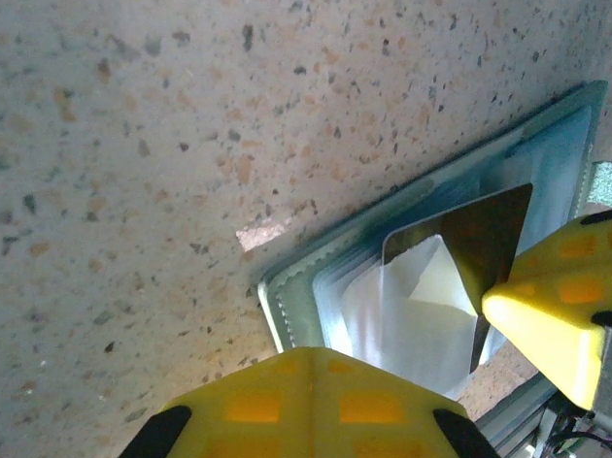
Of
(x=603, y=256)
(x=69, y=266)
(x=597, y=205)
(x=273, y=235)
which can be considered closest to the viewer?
(x=69, y=266)

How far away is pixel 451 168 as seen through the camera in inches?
4.48

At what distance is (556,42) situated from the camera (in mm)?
127

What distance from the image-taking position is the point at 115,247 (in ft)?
0.224

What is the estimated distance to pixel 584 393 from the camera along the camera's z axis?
0.352ft

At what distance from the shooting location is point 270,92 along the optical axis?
7.5 centimetres

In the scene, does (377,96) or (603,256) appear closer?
(377,96)

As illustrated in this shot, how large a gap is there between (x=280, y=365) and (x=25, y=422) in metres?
0.048

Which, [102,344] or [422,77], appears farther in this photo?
[422,77]

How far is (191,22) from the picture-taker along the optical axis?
0.063 m

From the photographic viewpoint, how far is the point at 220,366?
3.64 inches

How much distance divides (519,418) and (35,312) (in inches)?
12.72

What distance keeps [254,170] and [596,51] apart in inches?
5.95

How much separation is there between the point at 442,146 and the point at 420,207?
2.0 cm

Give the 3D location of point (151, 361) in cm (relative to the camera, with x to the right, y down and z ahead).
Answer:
(-3.3, 2.8, 8.1)

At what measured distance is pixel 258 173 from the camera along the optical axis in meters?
0.080

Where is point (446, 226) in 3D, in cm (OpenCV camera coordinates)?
(3.8, -0.1, 10.3)

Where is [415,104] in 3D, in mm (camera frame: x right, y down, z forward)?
(29, -33, 99)

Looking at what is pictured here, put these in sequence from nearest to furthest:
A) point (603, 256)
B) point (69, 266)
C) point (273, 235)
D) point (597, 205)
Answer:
point (69, 266)
point (273, 235)
point (603, 256)
point (597, 205)

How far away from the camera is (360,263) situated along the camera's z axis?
10.1cm

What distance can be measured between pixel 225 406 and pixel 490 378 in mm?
189

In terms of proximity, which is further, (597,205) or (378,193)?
(597,205)

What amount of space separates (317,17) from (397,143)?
1.53 inches
